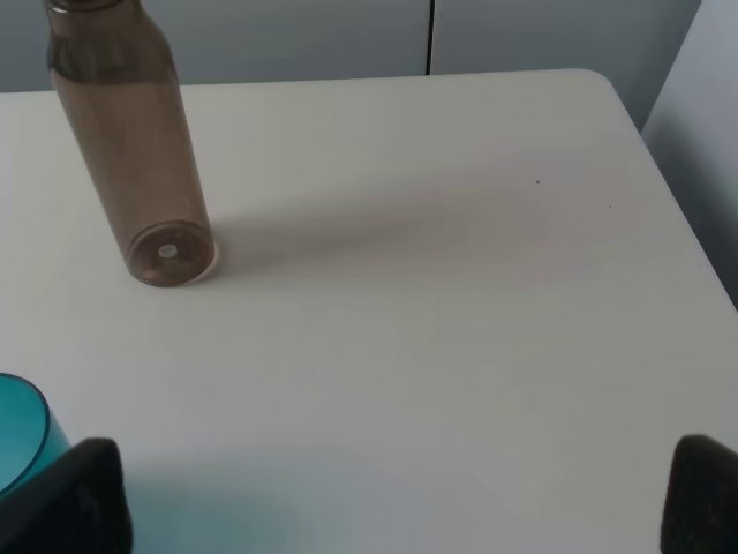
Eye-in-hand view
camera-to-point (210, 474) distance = 39.4 cm
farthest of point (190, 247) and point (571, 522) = point (190, 247)
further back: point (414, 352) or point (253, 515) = point (414, 352)
